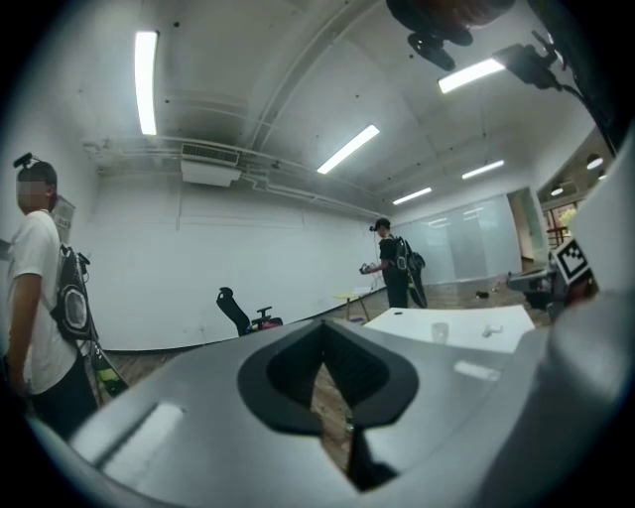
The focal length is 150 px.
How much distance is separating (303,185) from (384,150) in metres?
1.98

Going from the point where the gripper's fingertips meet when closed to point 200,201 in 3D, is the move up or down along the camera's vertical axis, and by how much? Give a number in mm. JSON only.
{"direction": "up", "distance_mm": 874}

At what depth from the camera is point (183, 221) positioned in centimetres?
185.7

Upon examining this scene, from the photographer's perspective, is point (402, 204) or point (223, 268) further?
point (402, 204)

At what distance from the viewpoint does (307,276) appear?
10.048ft

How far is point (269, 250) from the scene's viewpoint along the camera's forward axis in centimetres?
267.8

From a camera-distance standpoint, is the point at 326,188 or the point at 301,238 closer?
the point at 301,238

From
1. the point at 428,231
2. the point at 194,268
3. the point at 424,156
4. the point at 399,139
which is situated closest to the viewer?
the point at 194,268

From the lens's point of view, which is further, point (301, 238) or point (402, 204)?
point (402, 204)

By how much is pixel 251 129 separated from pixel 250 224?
1552 mm

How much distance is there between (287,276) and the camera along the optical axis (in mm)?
2800

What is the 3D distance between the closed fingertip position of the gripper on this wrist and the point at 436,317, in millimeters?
917

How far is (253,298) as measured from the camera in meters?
2.36

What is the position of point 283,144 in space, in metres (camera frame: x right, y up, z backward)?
(-0.607, 1.908, -2.311)

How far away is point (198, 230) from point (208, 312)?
1.27 m

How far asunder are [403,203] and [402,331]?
5.01 meters

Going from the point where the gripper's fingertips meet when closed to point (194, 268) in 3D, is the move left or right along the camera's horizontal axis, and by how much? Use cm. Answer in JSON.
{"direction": "left", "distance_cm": 185.7}

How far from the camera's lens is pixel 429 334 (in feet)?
1.77

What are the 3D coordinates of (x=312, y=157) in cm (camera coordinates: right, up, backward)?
(-11.0, 192.1, -276.7)

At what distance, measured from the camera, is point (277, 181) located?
2.87 meters

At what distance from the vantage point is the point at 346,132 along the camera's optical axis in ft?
7.29

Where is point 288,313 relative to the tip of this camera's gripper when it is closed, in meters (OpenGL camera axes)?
(-0.556, -1.106, -2.562)

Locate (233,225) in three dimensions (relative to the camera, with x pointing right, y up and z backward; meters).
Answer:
(-1.431, 0.440, -2.357)

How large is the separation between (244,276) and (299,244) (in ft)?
4.10

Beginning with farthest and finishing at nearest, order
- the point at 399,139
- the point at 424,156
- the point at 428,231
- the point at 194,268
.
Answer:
the point at 428,231 → the point at 424,156 → the point at 399,139 → the point at 194,268

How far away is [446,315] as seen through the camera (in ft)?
2.15

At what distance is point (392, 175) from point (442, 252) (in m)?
2.66
